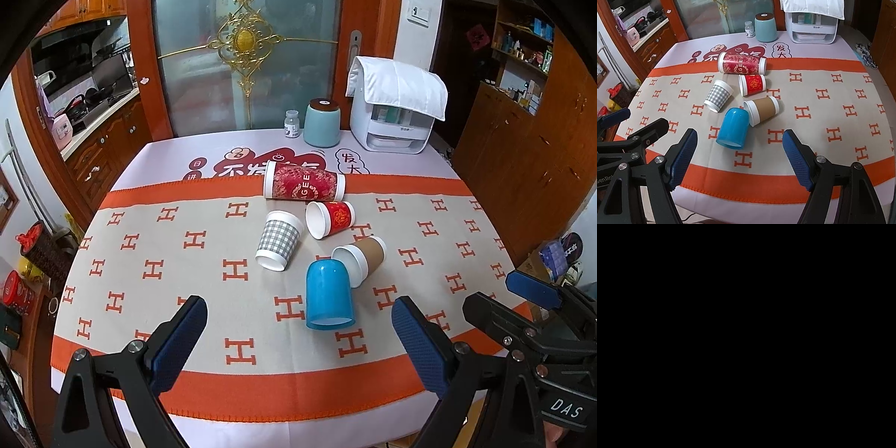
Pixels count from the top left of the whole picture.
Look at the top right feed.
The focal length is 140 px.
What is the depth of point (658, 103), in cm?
53.0
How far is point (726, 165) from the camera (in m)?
0.335
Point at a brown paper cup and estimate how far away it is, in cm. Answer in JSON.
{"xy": [762, 111], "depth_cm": 35.5}
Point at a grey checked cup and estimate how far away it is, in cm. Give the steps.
Location: (718, 95)
Edge pixels: (709, 91), (727, 101)
Size in pixels = sqrt((727 - 709)^2 + (101 - 91)^2) = 21 px
Physical size ≈ 6.2 cm
Depth = focal length * physical size / size in pixels = 140 * 6.2 / 21 = 41.3 cm
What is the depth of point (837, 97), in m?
0.387
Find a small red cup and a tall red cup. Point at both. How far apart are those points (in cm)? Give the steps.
Small red cup: pixel (752, 84), depth ≈ 42.5 cm
Tall red cup: pixel (742, 66), depth ≈ 48.5 cm
Offset across the image ≈ 7.8 cm
Depth offset = 48.5 - 42.5 = 6.0 cm
Straight-line distance = sqrt(offset across the image^2 + depth offset^2) = sqrt(7.8^2 + 6.0^2) = 9.8 cm
